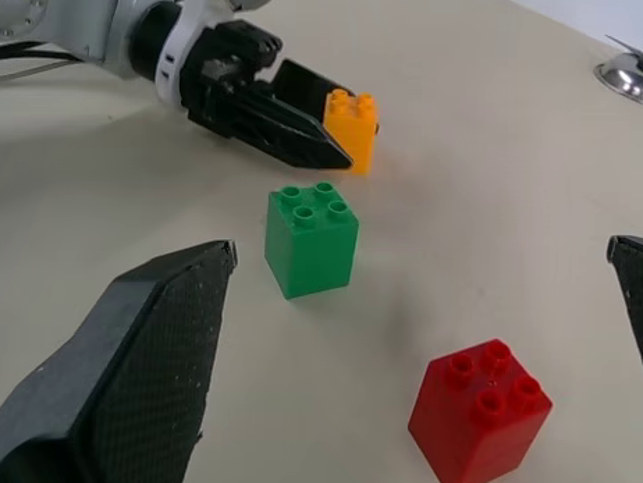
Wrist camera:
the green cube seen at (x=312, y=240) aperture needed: 0.04 m
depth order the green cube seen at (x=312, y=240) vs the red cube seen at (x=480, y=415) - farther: the green cube
